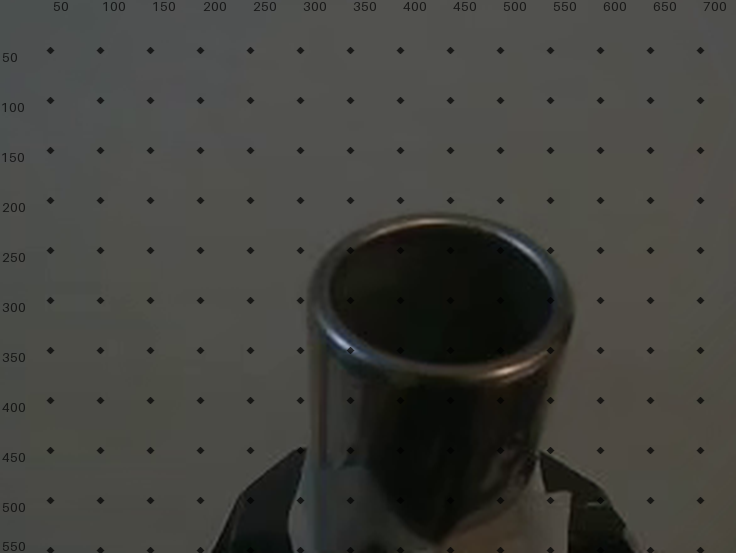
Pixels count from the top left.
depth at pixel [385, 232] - 71 millimetres
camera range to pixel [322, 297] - 64 millimetres
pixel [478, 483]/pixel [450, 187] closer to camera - pixel [478, 483]
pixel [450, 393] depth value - 58 millimetres
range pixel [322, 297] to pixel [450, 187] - 316 millimetres
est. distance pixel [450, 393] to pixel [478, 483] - 8 millimetres
